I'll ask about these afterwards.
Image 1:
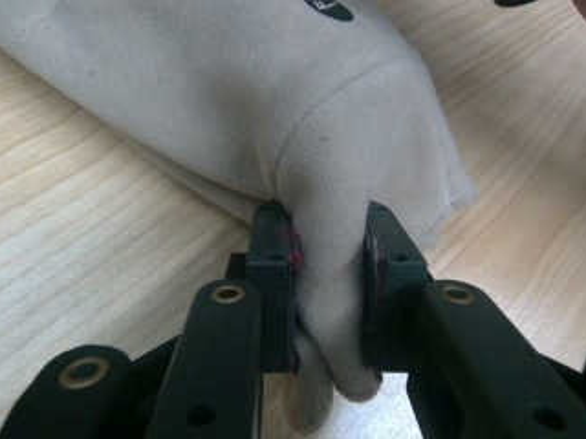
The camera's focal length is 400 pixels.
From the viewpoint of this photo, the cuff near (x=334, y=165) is 3.4 in away.
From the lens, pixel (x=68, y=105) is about 5.1 in away.
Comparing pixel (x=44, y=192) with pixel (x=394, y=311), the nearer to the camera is pixel (x=394, y=311).
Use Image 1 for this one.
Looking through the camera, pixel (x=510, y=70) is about 6.8 in away.
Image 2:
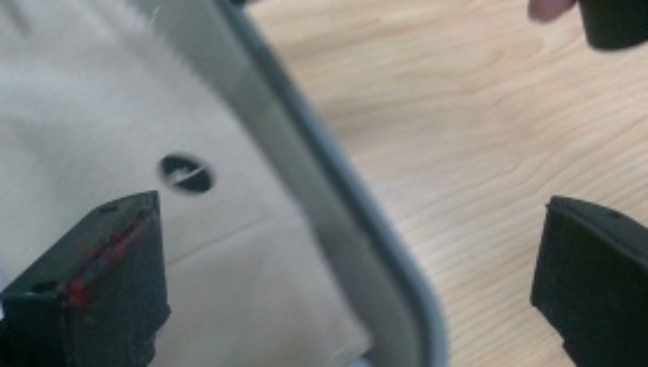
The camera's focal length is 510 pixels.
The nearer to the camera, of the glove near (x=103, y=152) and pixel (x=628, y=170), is the glove near (x=103, y=152).
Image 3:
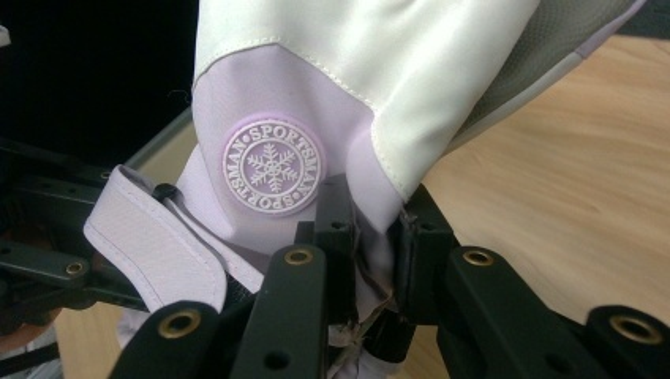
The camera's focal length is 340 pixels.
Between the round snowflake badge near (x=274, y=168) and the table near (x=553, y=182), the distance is 10.3 in.
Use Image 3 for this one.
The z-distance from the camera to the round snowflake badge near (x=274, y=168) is 3.6 in.
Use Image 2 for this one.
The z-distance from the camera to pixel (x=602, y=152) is 13.4 in.
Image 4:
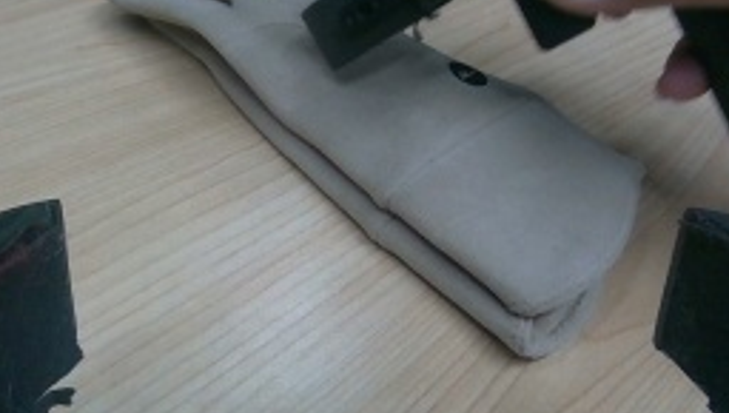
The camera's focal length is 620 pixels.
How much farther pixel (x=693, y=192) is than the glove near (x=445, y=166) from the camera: 1.9 in.
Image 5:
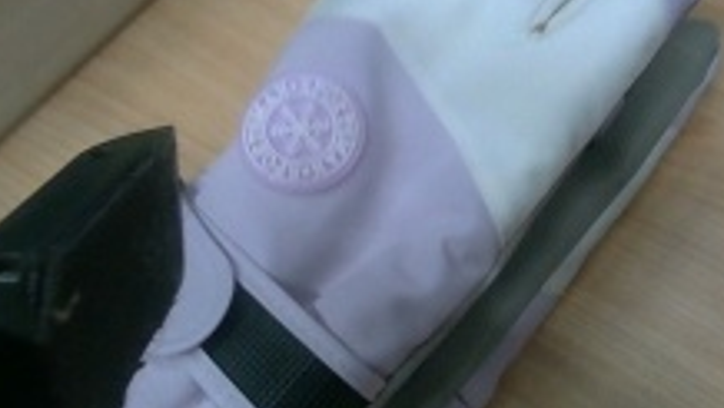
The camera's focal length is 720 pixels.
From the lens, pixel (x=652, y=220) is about 8.5 in away.
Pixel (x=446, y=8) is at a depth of 7.1 in.
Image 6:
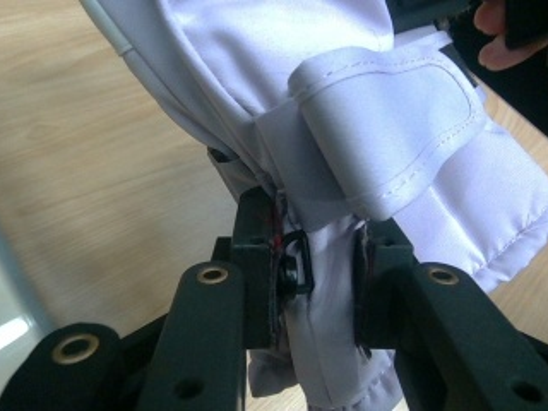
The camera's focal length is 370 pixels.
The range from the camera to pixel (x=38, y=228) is 9.0 in.
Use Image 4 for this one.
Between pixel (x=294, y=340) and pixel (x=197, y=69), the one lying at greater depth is pixel (x=197, y=69).
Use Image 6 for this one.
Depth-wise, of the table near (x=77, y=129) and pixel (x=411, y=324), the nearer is pixel (x=411, y=324).
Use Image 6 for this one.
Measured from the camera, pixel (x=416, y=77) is 3.4 in away.
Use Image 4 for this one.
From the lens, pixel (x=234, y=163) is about 8.7 in away.
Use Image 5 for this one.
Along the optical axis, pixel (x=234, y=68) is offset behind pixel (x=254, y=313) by 5.2 in.
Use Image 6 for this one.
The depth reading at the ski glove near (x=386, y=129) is 3.0 in.
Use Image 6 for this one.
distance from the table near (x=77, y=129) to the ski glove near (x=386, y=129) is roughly 10.5 in
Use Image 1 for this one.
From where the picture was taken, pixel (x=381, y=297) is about 3.1 in away.
